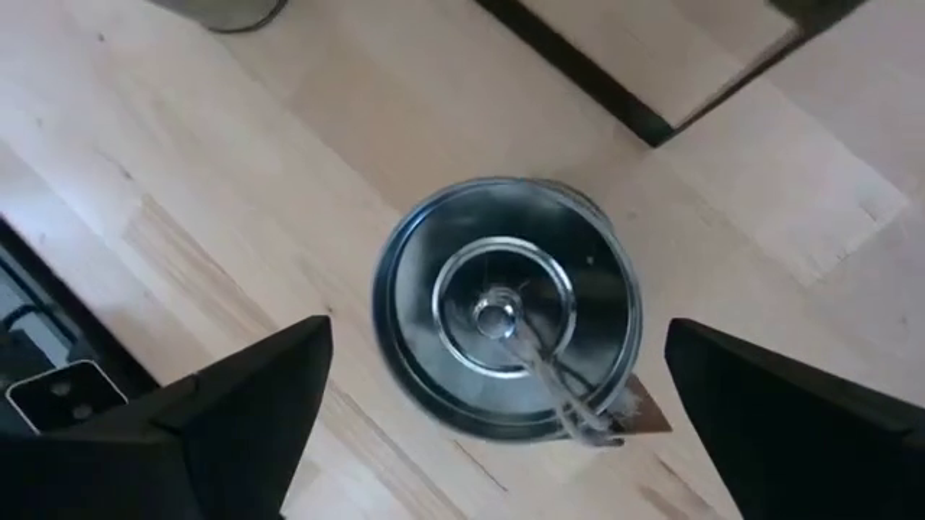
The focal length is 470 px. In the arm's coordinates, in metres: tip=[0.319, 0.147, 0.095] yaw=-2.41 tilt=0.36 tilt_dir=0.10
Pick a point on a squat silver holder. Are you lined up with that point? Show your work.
Squat silver holder: at (505, 312)
Where the gripper would land: (519, 315)
Offset right in the image ≈ -0.004 m
Offset up in the image ≈ 0.000 m
Image right, in the arm's axes = (cos(yaw), sin(yaw)) = (cos(-2.41), sin(-2.41)) = (-0.744, -0.668)
Image up, in the arm's axes = (-sin(yaw), cos(yaw)) = (0.668, -0.744)
Move = offset right × image right + offset up × image up = -0.004 × (-0.744, -0.668) + 0.000 × (0.668, -0.744) = (0.003, 0.003) m
Goal = tip + move = (0.319, 0.147) + (0.003, 0.003) = (0.322, 0.150) m
Length of the move = √(0.003² + 0.003²) = 0.004 m
Lined up (within 0.02 m)? 0.004 < 0.02, so yes
